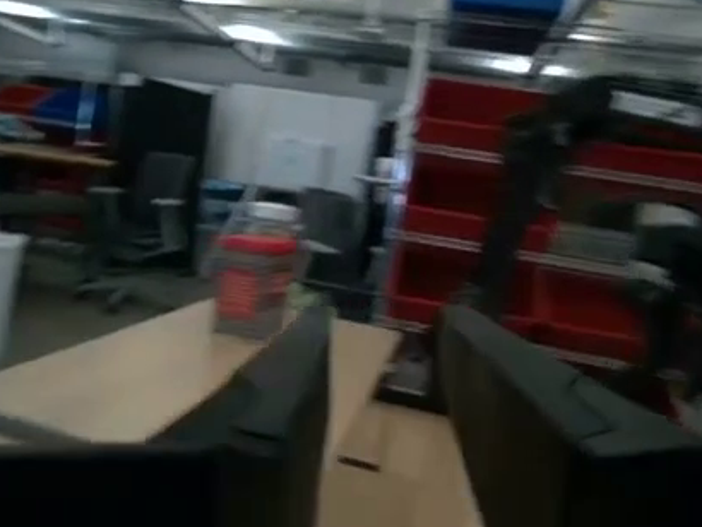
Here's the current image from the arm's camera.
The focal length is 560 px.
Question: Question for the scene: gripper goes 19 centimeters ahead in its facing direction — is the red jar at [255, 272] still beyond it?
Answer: yes

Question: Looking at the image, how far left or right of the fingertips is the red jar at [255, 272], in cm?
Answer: 8.0 centimeters left, roughly.

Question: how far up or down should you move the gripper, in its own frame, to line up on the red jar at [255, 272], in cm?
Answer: Move the gripper 12.3 centimeters down.

